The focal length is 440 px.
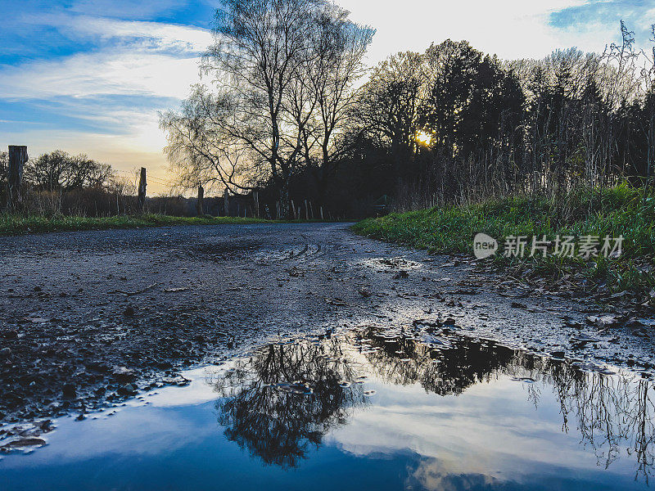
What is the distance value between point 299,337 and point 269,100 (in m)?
27.9

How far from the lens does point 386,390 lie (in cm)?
206

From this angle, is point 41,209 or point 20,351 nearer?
point 20,351

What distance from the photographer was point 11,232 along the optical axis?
1069cm

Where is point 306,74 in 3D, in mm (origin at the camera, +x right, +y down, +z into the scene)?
(-1366, -11172, 28859)

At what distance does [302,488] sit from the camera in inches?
52.1

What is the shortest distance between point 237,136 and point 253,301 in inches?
1062

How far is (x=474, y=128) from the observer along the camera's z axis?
2928cm

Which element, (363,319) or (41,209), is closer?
(363,319)

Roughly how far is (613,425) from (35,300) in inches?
158

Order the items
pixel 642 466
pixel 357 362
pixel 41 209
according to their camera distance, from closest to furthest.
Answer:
pixel 642 466 < pixel 357 362 < pixel 41 209

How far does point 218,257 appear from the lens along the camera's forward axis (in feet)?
23.3

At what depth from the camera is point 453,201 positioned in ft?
41.5

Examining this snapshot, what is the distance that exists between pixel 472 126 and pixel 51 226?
25165 millimetres

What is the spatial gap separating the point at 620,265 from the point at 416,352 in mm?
2959

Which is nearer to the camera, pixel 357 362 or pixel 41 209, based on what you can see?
pixel 357 362

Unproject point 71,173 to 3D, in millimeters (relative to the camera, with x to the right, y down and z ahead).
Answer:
(-23572, -6600, 40625)

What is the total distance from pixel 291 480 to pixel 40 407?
3.81 feet

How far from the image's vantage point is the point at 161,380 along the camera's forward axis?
2.15 m

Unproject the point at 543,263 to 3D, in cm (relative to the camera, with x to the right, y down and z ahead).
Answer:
(244, 20, 499)

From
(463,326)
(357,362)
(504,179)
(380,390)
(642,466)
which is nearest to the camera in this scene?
(642,466)

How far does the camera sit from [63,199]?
1630 cm

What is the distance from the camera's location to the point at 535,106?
30.9ft
